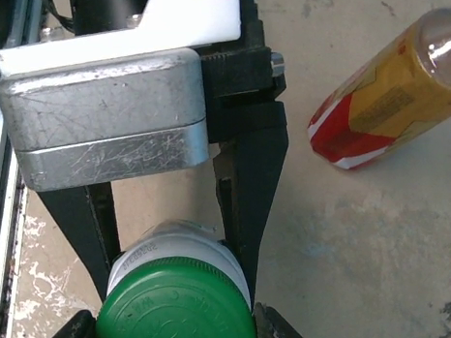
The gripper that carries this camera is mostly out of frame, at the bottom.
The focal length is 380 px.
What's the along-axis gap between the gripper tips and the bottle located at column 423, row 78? 18.1 centimetres
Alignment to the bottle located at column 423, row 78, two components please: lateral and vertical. 15.8 centimetres to the right and 2.9 centimetres up
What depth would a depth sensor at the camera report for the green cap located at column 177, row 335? 8.5 centimetres
